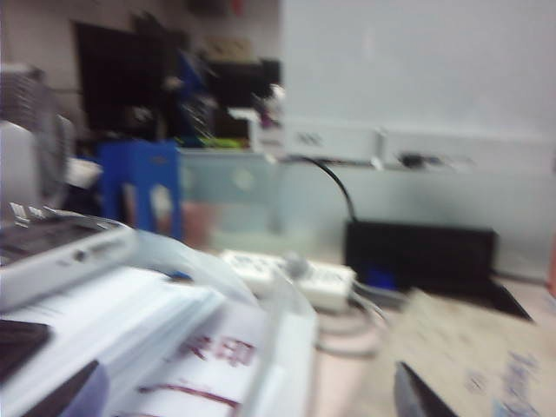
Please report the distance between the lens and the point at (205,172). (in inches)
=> 27.9
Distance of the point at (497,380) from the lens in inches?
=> 14.9
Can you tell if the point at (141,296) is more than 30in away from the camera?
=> No.
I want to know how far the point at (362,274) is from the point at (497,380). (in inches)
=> 11.2
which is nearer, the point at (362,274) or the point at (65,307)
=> point at (65,307)
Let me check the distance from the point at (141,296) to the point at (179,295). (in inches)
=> 1.4
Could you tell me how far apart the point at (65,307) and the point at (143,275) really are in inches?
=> 3.3
